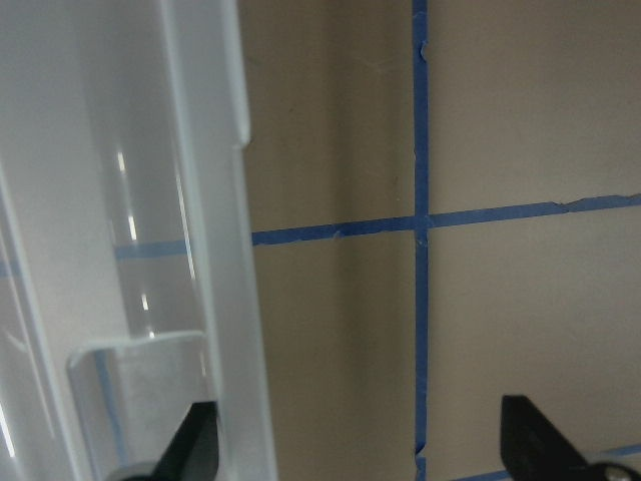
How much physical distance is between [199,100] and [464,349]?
0.880ft

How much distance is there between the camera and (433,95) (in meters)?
0.31

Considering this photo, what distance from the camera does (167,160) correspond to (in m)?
0.29

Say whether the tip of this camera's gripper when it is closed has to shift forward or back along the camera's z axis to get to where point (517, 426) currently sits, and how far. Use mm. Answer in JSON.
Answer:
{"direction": "back", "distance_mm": 26}

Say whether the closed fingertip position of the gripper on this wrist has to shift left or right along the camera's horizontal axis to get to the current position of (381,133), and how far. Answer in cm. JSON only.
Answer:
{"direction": "right", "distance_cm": 2.6}

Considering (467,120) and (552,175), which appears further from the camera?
(552,175)

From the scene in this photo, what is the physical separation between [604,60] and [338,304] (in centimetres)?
25.4

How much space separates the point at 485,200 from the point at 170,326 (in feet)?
0.79

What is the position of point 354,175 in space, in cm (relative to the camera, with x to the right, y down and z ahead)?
(1.9, -4.2, 31.6)

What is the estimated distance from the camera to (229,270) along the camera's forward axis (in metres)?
0.32

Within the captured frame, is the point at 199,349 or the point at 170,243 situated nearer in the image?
the point at 170,243

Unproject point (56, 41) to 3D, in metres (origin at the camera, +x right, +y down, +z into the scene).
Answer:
(-0.157, -0.114, 0.267)

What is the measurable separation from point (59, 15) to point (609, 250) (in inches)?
16.22

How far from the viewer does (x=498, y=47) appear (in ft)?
1.01

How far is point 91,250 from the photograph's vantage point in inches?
11.90

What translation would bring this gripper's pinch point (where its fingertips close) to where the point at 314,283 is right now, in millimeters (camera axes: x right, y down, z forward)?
(-19, -27, 173)

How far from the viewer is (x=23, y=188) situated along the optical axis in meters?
0.29

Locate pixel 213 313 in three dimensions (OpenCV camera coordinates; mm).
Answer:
(-80, 54, 327)

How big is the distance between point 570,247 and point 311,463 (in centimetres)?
26.7

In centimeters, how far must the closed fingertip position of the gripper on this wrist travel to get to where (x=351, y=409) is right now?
22.0

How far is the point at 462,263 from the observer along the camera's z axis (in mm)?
346

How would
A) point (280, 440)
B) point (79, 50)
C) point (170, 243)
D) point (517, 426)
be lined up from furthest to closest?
point (280, 440)
point (170, 243)
point (79, 50)
point (517, 426)

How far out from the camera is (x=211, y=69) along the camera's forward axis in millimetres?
284

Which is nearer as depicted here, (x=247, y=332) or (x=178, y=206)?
(x=178, y=206)

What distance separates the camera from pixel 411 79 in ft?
1.00

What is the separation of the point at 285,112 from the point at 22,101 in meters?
0.16

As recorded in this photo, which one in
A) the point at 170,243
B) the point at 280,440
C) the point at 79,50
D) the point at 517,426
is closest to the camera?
the point at 517,426
